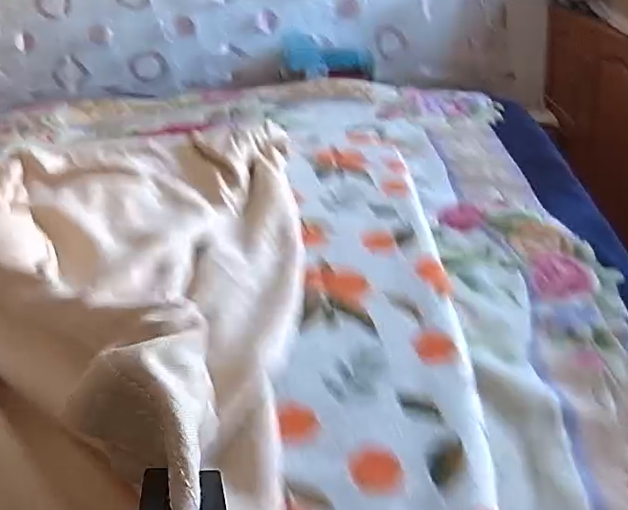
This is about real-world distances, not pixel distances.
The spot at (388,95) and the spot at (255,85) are 0.8 metres apart.
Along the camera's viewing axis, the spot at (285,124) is 1.4 metres out.
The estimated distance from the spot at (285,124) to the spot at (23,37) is 1.4 metres.
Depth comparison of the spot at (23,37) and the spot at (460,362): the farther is the spot at (23,37).
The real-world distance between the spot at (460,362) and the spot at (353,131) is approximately 1.1 metres.
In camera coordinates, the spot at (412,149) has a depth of 1.3 metres.
